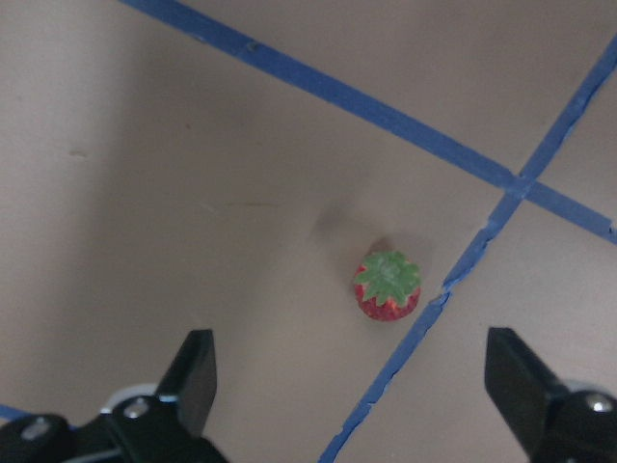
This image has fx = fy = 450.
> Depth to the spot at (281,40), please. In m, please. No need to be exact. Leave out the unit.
0.18
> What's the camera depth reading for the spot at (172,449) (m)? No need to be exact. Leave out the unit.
0.08
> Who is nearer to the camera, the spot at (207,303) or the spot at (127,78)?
spot at (127,78)
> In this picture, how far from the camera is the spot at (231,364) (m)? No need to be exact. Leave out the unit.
0.25
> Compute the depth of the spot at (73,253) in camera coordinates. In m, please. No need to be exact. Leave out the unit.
0.22
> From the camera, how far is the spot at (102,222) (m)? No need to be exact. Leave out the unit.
0.21
